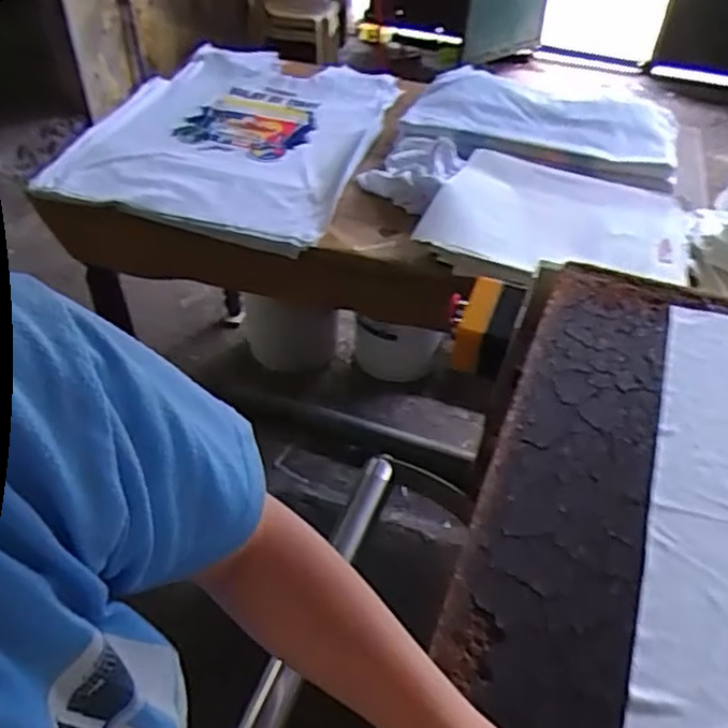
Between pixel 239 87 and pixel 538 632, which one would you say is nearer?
pixel 538 632

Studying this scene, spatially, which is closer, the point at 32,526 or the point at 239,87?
the point at 32,526

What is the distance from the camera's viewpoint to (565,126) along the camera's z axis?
63.31 inches

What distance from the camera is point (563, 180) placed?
1421 mm

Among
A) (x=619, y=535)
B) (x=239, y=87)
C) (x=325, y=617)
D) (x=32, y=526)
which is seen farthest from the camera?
(x=239, y=87)

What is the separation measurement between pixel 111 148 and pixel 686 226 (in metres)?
1.10

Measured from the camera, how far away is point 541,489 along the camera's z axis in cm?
64.6

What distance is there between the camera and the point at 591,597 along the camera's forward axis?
57.1 cm

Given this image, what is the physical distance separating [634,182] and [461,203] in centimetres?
37.3

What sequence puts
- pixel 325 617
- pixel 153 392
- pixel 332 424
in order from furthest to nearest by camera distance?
1. pixel 332 424
2. pixel 325 617
3. pixel 153 392

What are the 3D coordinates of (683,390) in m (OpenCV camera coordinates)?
(0.323, 0.027, 0.737)

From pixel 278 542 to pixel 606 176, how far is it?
1241mm

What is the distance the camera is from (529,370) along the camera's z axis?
75.5 centimetres

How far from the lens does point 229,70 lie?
70.87 inches

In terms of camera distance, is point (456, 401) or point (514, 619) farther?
point (456, 401)

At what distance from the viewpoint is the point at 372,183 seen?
1.42 metres

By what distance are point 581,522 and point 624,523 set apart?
3.6 centimetres

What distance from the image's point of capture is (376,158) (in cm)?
153.6

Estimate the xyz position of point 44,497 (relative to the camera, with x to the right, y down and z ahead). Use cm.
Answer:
(-9.5, 4.0, 21.7)

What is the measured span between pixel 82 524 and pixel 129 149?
1384mm

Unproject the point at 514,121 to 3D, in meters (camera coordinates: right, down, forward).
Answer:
(0.332, -0.534, 1.607)

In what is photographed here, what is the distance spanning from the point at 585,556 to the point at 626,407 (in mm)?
186

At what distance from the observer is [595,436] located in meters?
0.69
